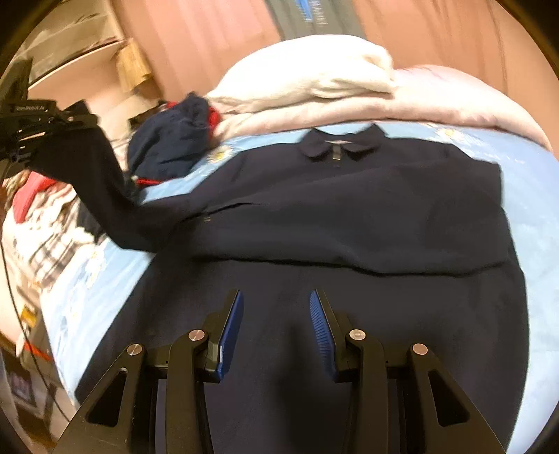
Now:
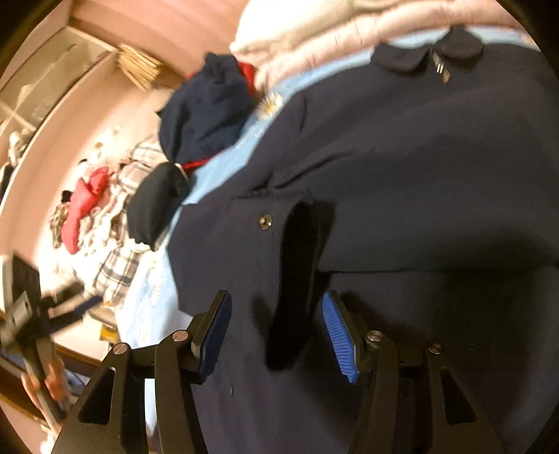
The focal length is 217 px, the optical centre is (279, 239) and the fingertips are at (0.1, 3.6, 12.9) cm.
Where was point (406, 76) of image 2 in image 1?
[311, 160]
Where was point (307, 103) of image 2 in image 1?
[243, 163]
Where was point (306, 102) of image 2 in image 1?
[243, 162]
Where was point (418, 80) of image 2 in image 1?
[318, 164]
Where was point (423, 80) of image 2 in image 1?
[322, 164]
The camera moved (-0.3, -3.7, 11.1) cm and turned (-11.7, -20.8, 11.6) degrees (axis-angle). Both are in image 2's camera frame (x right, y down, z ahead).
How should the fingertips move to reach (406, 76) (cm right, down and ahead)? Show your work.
In image 1: (311, 160)
Lens distortion: too large to triangulate
Depth by eye ≈ 15.9 cm
Right of the camera ≈ 14.2 cm
Down from the camera ≈ -18.3 cm
Offset = (right, down, depth) − fingertips = (14.2, -18.3, 15.9) − (0.1, 3.6, 12.9) = (14.1, -21.9, 3.0) cm
Would closing now pinch that exact spot? no
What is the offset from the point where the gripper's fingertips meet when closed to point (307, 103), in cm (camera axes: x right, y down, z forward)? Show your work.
In image 1: (243, 163)
Lens distortion: too large to triangulate
Depth by eye ≈ 23.2 cm
Right of the camera ≈ 3.5 cm
Down from the camera ≈ -17.1 cm
Offset = (right, down, depth) − fingertips = (3.5, -17.1, 23.2) − (0.1, 3.6, 12.9) = (3.4, -20.7, 10.3) cm
Would closing now pinch that exact spot? no
